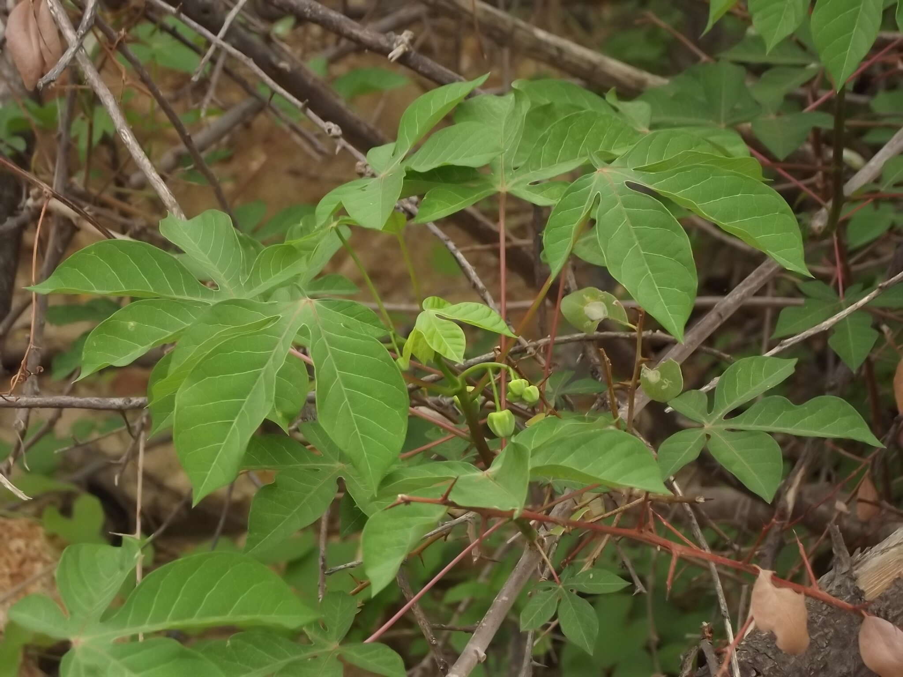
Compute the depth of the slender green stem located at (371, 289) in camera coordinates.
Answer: Around 53.2 centimetres
